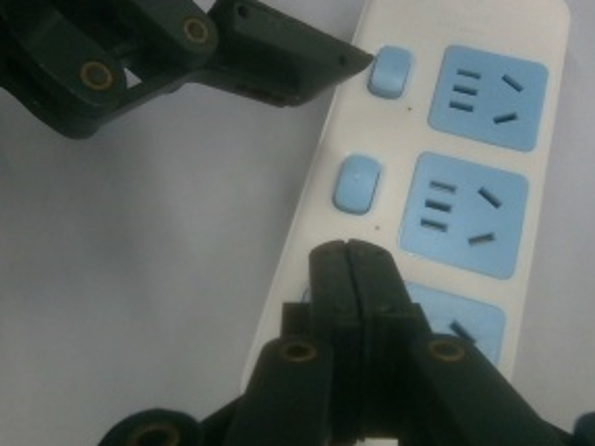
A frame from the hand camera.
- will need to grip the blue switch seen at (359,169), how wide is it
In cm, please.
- 1.1 centimeters
